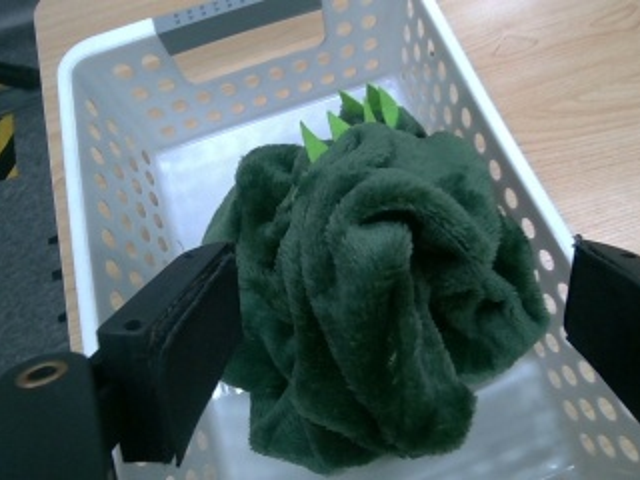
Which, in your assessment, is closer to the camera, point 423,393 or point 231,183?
point 423,393

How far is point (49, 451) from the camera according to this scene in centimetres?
5.1

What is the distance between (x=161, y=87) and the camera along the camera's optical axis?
9.19 inches

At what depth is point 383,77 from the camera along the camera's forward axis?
0.856ft

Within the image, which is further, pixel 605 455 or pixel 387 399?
pixel 605 455

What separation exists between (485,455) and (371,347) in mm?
122

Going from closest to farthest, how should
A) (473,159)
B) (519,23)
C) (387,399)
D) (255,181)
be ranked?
(387,399) < (473,159) < (255,181) < (519,23)

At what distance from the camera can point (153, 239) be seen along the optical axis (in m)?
0.226

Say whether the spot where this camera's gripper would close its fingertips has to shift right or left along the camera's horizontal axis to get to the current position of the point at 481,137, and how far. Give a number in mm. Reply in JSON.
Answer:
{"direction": "right", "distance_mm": 48}

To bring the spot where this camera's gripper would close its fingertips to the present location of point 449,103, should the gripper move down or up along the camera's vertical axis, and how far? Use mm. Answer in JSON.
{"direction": "up", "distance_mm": 71}

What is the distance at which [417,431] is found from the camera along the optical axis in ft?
0.374

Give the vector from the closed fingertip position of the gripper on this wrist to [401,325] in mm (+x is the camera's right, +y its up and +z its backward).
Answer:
(2, -15, -1)

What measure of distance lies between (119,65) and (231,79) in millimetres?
54

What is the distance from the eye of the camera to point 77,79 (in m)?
0.207

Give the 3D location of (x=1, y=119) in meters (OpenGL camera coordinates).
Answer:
(-0.765, 0.292, -1.111)

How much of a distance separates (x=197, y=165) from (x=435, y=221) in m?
0.183

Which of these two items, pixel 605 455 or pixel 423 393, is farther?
pixel 605 455

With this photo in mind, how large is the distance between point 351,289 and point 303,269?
2.1cm

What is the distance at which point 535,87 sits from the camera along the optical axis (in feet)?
0.838

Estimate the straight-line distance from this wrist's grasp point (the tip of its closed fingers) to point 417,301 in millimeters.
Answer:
36

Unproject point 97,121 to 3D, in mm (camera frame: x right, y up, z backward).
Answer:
(-104, 56, -213)

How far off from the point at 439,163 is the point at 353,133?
0.112 ft

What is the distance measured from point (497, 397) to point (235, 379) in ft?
0.392

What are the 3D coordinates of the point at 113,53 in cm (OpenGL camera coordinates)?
(-9.6, 8.7, -21.0)

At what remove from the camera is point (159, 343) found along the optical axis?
0.224ft

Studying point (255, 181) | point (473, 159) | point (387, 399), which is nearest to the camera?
point (387, 399)

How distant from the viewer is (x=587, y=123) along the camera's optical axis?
0.242m
